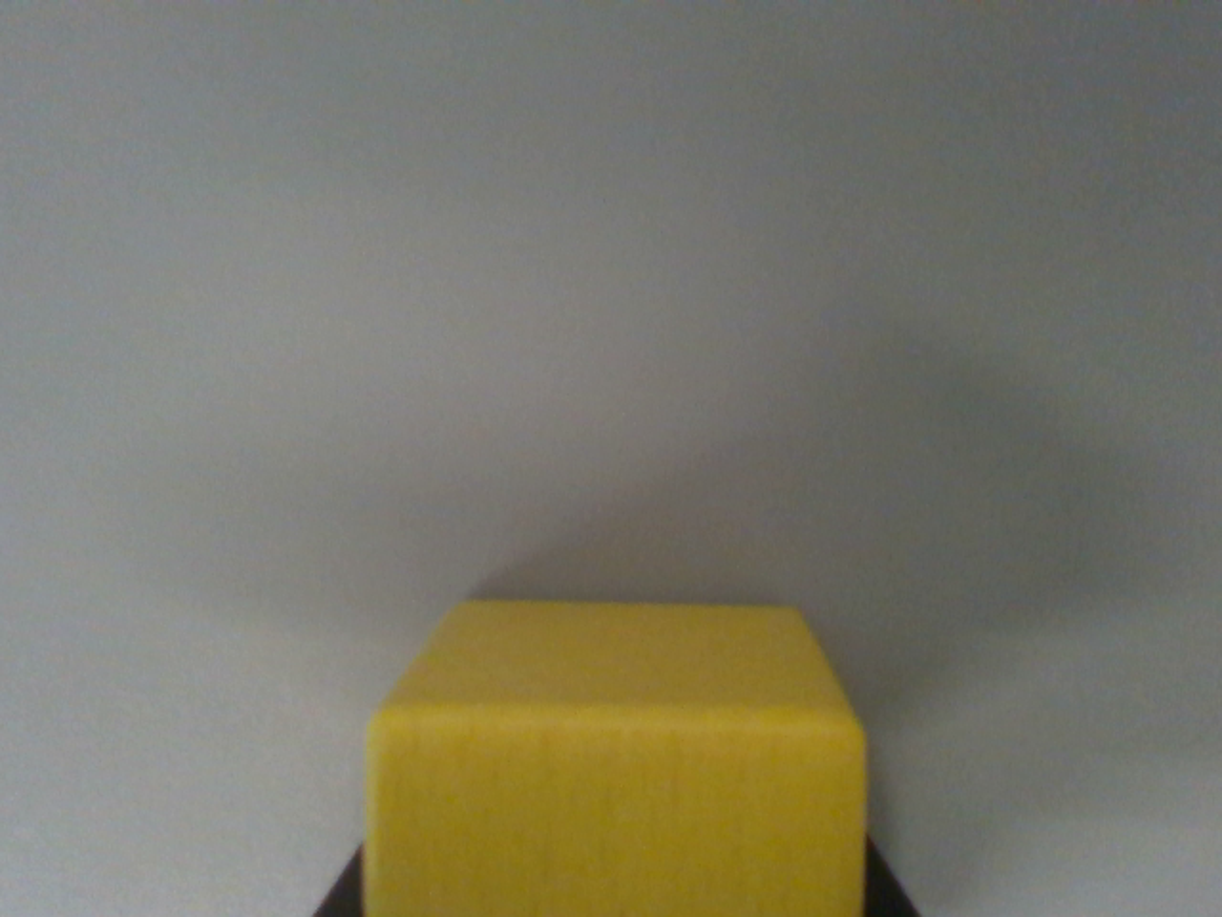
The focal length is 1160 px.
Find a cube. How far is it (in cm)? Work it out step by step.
Pixel: (579, 759)
Opposite edges: (367, 759), (863, 759)
Size in the image = 863 − 367 = 496 px
Real size ≈ 4.0 cm
Depth = focal length × real size / size in the image = 1160 × 4.0 / 496 = 9.4 cm
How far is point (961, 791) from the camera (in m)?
0.138
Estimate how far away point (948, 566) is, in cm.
13.5
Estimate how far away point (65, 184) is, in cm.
13.4
